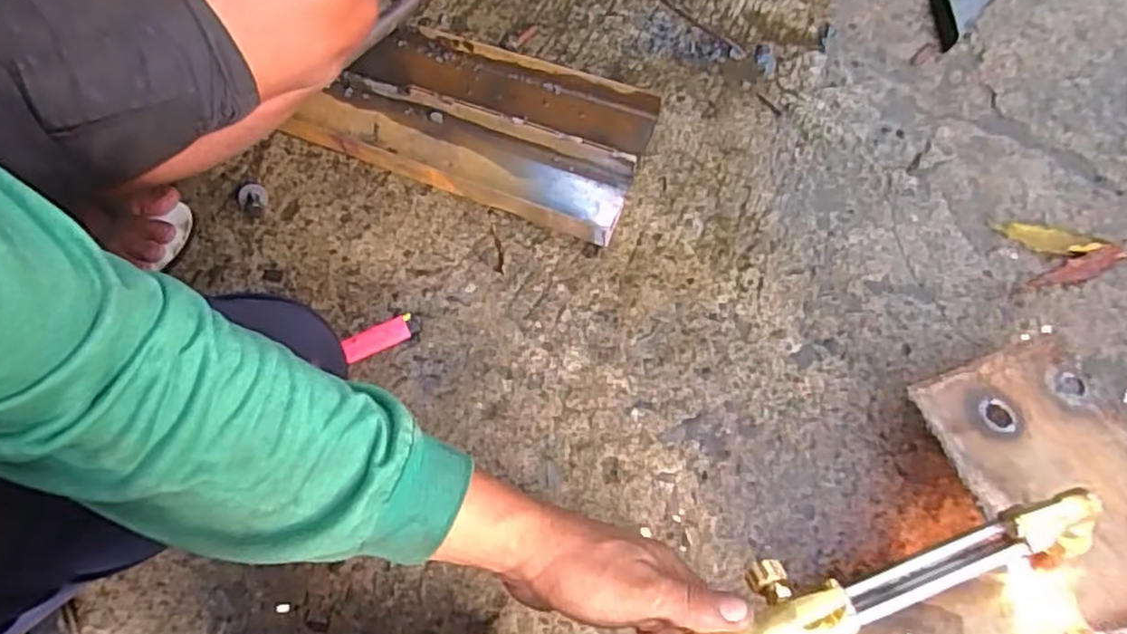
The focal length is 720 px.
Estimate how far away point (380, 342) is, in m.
0.638
